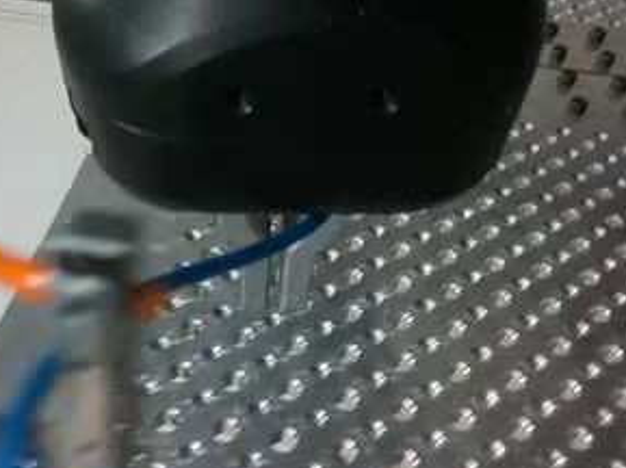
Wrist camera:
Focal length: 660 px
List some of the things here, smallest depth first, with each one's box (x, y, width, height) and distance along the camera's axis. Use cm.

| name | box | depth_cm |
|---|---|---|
| black bolt | [568, 98, 21, 19] | 37.1 |
| black bolt | [557, 69, 21, 24] | 39.1 |
| black bolt | [596, 52, 21, 20] | 41.2 |
| black bolt | [548, 46, 20, 21] | 41.3 |
| black bolt | [587, 26, 20, 24] | 43.1 |

